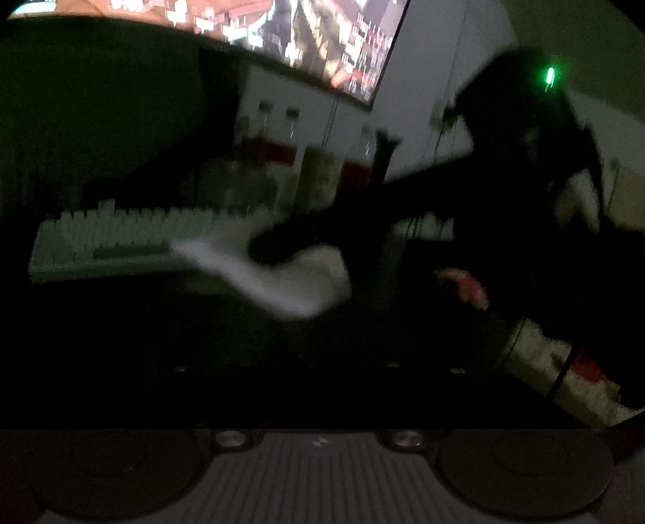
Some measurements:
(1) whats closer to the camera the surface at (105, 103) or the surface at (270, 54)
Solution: The surface at (270, 54), I think.
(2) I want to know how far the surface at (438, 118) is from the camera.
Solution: Approximately 1.016 m.
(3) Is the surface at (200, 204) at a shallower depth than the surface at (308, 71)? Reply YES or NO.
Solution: NO
